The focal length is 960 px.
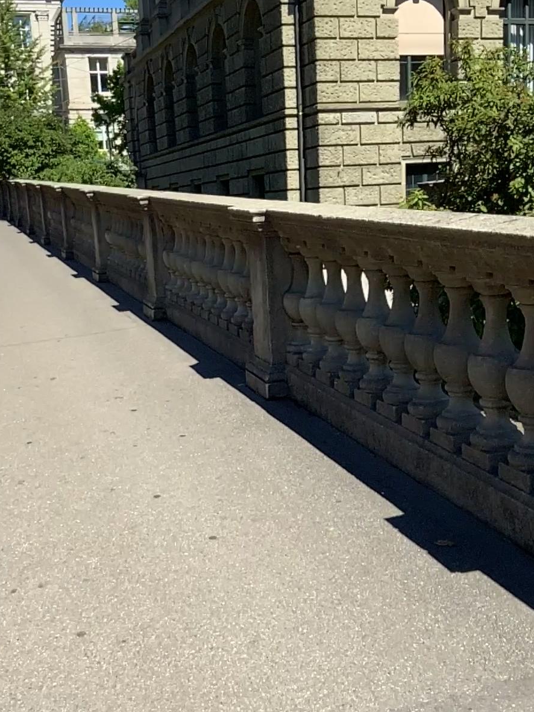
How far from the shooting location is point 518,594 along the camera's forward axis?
9.51 feet

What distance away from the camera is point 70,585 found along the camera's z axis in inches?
125

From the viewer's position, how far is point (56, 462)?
4.34 m

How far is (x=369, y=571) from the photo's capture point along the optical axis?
3.12m

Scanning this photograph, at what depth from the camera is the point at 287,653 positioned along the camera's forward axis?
262cm

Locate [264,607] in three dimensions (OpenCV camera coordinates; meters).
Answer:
(-0.01, 0.77, 2.90)

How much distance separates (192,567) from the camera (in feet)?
10.6

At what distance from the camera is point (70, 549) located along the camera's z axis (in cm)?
346

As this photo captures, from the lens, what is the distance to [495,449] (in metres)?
3.41

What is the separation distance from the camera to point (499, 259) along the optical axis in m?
3.06

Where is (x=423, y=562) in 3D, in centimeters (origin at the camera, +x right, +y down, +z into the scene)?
(52, 68, 315)
